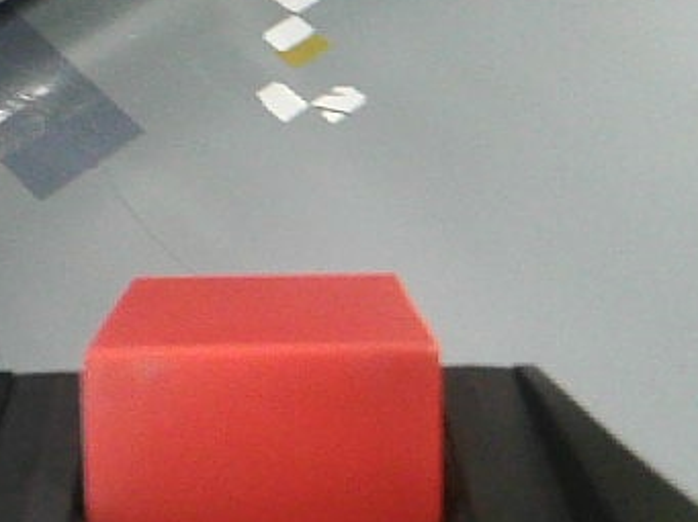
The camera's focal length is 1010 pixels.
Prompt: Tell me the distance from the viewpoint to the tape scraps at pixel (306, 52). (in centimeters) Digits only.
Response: 145.1

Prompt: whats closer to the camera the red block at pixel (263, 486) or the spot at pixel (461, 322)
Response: red block at pixel (263, 486)

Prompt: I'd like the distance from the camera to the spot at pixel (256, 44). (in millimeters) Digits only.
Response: 1493

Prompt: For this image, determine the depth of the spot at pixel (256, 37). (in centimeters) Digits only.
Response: 149.8

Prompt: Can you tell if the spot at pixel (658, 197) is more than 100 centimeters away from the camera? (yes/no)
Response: yes

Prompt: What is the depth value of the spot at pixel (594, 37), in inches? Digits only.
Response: 57.1

